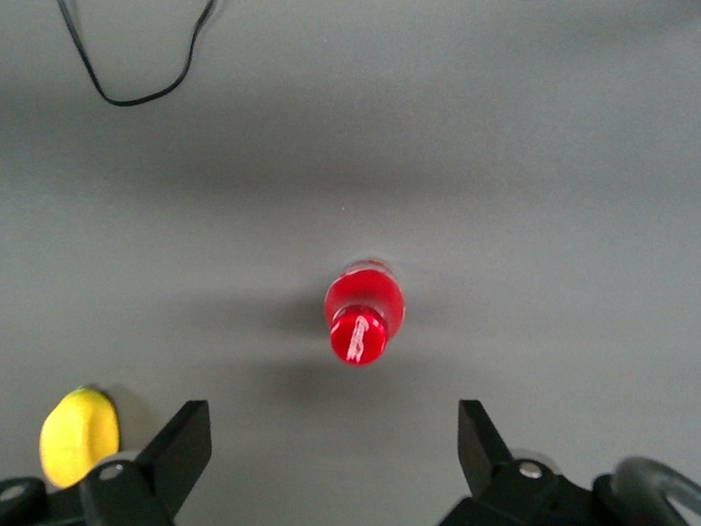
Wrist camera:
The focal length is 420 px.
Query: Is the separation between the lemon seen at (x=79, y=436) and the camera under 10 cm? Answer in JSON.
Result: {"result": false}
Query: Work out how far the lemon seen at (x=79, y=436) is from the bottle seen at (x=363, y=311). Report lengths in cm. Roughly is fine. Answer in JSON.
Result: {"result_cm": 31}
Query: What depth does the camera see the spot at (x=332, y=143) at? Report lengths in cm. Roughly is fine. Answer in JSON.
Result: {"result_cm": 37}
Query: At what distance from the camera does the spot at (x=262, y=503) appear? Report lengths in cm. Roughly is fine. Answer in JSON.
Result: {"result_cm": 39}
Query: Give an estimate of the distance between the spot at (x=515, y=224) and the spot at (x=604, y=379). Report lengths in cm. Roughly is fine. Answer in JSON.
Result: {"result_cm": 16}
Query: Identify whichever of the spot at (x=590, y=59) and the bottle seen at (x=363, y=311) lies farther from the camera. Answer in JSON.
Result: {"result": "spot at (x=590, y=59)"}
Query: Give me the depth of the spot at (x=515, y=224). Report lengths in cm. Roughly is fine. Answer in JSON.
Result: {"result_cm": 36}
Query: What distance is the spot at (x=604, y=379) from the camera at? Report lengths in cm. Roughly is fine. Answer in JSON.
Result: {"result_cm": 37}
